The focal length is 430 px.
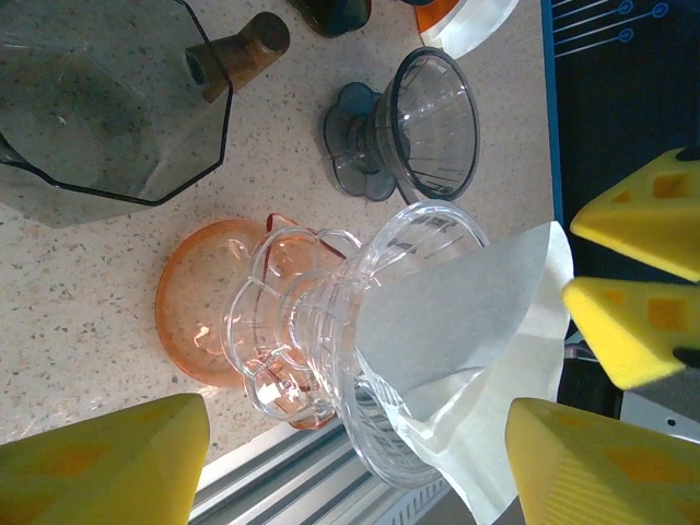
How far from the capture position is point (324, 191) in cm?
33.4

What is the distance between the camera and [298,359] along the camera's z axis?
0.200m

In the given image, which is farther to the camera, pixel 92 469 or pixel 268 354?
pixel 268 354

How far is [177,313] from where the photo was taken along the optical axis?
0.829 ft

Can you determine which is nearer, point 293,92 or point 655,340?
point 655,340

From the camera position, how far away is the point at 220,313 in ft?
0.900

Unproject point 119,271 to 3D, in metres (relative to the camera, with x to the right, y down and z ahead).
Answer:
(-0.127, 0.005, 0.233)

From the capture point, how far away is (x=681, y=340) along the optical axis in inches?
4.75

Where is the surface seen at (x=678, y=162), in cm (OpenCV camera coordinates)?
(11.2, -3.4, 14.3)

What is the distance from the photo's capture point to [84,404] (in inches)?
8.75

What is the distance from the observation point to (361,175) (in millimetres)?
346

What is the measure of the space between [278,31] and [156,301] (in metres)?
0.158

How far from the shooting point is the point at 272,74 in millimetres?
298

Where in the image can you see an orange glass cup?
[202,306]

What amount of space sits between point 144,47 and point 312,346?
0.647 ft

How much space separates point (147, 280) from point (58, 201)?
6.0 centimetres

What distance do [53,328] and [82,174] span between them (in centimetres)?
8.0

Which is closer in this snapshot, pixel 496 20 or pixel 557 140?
pixel 496 20
